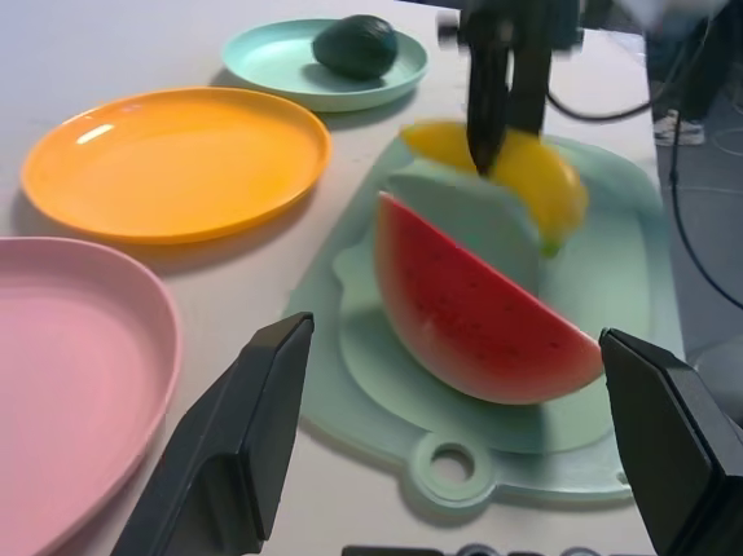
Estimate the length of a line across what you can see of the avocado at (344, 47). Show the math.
True size ~ 8.5 cm
Opposite edges: (312, 47), (398, 47)
Size in the image = 398 - 312 = 86 px
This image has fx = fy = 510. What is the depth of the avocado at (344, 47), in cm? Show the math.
Depth = focal length * true size / size in the image = 510 * 8.5 / 86 = 50.4 cm
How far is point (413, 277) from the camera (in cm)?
24.8
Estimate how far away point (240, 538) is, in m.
0.089
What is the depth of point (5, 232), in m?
0.323
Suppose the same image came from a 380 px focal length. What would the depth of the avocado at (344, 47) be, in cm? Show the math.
Depth = focal length * true size / size in the image = 380 * 8.5 / 86 = 37.6 cm
